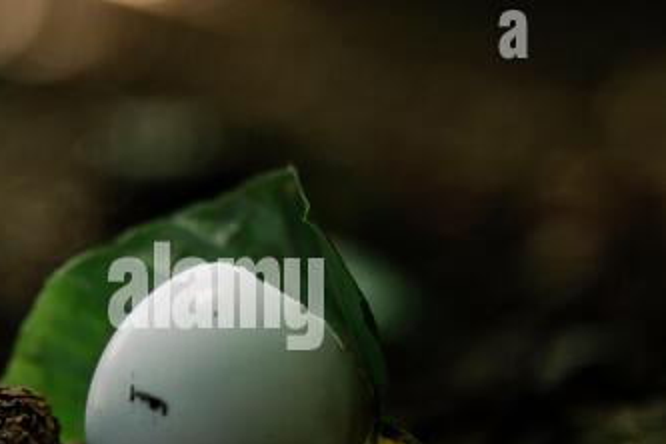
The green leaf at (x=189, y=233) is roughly 5.6 cm across.
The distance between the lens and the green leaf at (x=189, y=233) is 36.2 cm.
